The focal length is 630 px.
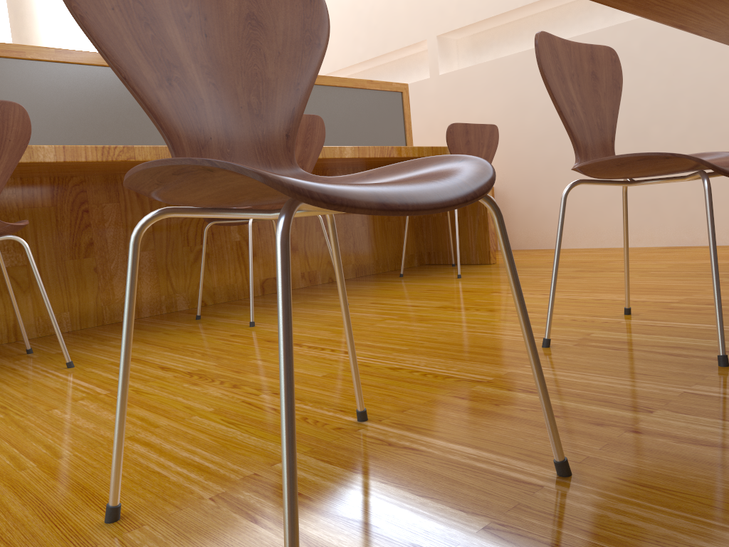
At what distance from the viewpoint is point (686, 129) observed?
3.22 m

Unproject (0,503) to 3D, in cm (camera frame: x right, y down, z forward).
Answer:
(-48, 30, 83)

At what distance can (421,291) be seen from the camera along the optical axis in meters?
2.49

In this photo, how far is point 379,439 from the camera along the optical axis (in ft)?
3.07

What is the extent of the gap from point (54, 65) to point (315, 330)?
4.61 feet

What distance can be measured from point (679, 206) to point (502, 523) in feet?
10.1

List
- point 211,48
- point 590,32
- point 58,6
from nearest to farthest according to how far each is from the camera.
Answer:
1. point 211,48
2. point 590,32
3. point 58,6

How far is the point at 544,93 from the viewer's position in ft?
12.4

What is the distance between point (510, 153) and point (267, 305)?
7.13ft

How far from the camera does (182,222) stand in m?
2.58

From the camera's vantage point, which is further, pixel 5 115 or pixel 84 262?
pixel 84 262

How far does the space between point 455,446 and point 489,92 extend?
3523 mm

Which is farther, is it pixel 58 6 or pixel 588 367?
pixel 58 6

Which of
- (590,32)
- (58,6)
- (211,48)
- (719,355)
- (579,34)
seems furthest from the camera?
(58,6)

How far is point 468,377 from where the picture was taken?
1223 millimetres

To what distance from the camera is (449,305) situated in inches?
82.8

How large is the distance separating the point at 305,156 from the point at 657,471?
1.67 meters

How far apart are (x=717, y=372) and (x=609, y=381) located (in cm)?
19

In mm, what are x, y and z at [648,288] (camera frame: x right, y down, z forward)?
(928, 50, 2065)

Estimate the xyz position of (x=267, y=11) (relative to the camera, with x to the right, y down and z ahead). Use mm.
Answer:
(-135, -365, 880)

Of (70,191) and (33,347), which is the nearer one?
(33,347)

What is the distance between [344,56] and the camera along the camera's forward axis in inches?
196

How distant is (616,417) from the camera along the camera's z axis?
3.07ft
